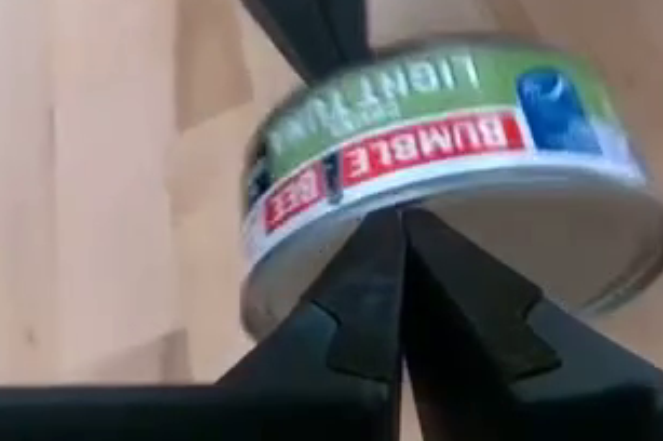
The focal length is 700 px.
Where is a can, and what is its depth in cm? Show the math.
Pixel: (467, 128)
Endpoints: (244, 196), (640, 165)
Size in the image = √((640 − 244)² + (196 − 165)²) = 397 px
True size ≈ 6.9 cm
Distance = focal length × true size ÷ size in the image = 700 × 6.9 ÷ 397 = 12.2 cm
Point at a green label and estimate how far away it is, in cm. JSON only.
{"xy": [452, 76], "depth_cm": 11.8}
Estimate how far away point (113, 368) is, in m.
0.207
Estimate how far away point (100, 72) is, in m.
0.281
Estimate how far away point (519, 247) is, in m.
0.124
